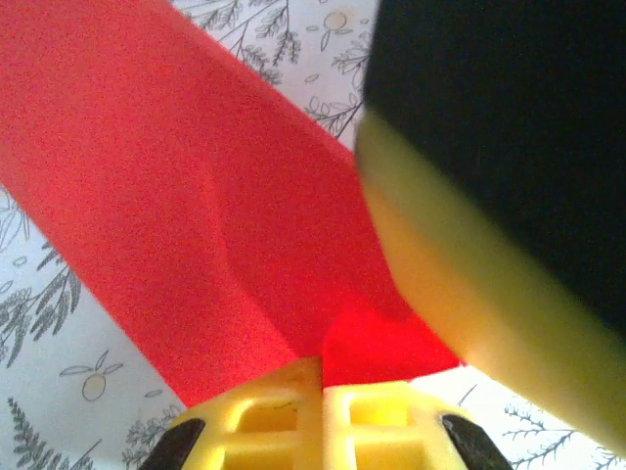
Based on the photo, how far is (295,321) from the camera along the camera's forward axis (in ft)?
0.394

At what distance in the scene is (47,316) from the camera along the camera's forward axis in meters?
0.134

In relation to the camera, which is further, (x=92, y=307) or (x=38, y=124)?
(x=38, y=124)

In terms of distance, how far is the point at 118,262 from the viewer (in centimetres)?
13.5

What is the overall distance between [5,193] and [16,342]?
0.201ft

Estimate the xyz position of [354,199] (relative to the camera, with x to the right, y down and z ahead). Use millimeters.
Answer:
(13, -12, 130)

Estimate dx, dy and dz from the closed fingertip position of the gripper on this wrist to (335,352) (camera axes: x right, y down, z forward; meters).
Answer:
(0.004, 0.002, 0.023)

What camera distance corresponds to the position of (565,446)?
0.101 metres

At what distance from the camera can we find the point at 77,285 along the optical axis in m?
0.136

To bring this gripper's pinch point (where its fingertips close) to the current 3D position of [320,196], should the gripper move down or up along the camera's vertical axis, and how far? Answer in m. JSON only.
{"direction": "up", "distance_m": 0.048}

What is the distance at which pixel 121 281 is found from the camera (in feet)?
0.436

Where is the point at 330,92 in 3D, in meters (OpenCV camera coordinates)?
(0.005, -0.054, 0.143)

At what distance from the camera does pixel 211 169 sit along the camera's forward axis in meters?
0.140

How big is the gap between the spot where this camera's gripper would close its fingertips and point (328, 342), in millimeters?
24

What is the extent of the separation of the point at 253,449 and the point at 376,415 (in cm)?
2.6

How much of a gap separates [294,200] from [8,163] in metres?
0.120

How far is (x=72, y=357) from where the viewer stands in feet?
0.422

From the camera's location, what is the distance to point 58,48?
0.162 metres

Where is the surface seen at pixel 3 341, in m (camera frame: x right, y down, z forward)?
(-0.111, 0.038, 0.134)

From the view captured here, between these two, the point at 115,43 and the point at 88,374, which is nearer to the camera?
the point at 88,374

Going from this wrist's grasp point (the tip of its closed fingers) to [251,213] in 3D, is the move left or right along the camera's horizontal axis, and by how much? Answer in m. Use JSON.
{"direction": "left", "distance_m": 0.024}

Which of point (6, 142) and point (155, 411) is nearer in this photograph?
point (155, 411)

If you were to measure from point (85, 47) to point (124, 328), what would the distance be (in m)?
0.120

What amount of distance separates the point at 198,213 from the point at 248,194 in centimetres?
2.0
